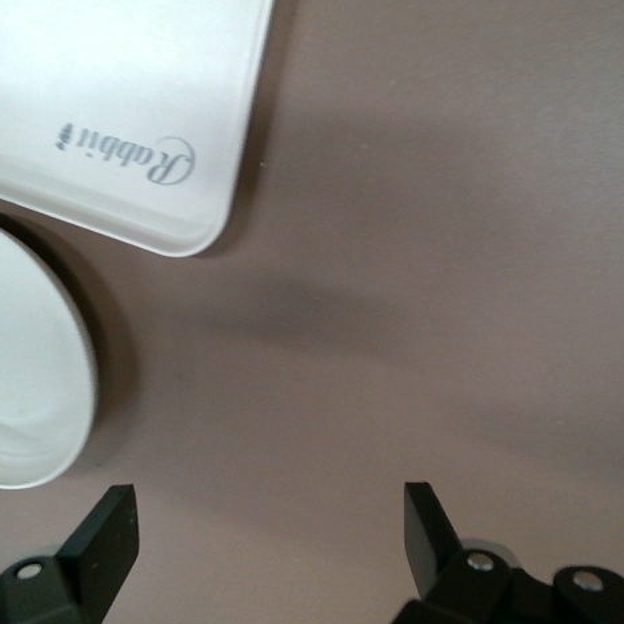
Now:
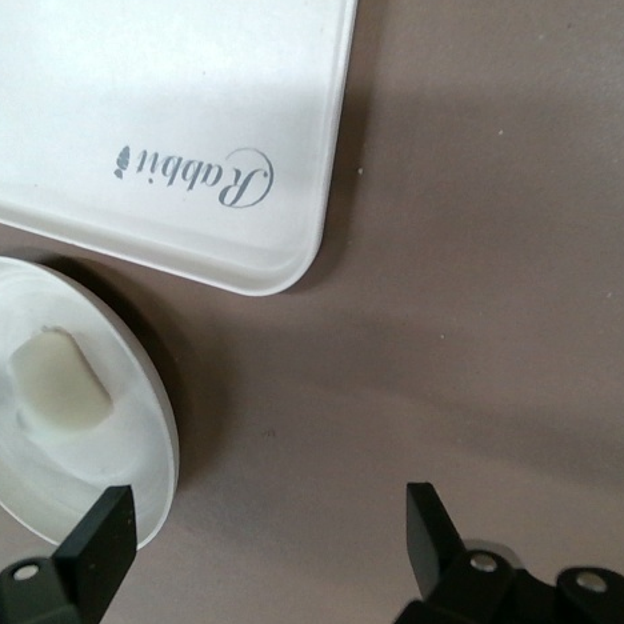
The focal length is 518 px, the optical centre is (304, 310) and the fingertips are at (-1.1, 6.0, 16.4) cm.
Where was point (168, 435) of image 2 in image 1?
[89, 382]
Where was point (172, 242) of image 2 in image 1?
[103, 207]
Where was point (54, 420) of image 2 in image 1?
out of view
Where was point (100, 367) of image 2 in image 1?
[25, 315]
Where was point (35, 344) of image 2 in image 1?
out of view
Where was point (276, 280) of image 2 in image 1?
[190, 245]
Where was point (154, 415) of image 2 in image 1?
[76, 362]
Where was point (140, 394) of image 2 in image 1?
[62, 340]
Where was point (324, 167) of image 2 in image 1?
[235, 158]
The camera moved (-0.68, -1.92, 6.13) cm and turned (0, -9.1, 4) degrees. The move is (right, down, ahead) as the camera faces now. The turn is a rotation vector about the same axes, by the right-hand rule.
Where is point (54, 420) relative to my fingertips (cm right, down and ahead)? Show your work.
Same point in image 1: out of view, so can't triangulate
Depth by eye ≈ 31.9 cm
Right of the camera ≈ -15.6 cm
Down from the camera ≈ 6.9 cm
From the fingertips = (right, down, depth) - fingertips = (-15.6, 6.9, 31.9) - (-1.1, 6.0, 16.4) = (-14.5, 0.9, 15.5) cm
Between the fingers? no
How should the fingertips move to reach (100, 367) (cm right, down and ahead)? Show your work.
Same point in image 1: (25, 315)
Lens distortion: small
Without the rotation = (25, 315) rotated by (0, 9.1, -4) degrees = (124, 330)
Shift in y = 330 - 367 = -37 px
Pixels from centre = 330 - 310 = 20 px
Depth = (focal length * move down - pixels from centre * move ahead) / shift = (518 * (-1.92) - 20 * 6.13) / (-37) = (-994.56 - 122.6) / (-37) = -1117.16 / (-37) = 30.2 cm
Right of the camera = (x - centre x) * depth / focal length = (100 - 304) * 30.2 / 518 = -11.9 cm
Down from the camera = (y - centre y) * depth / focal length = (367 - 310) * 30.2 / 518 = 3.3 cm
From the fingertips = (right, down, depth) - fingertips = (-11.9, 3.3, 30.2) - (-1.1, 6.0, 16.4) = (-10.8, -2.7, 13.8) cm
Between the fingers? no
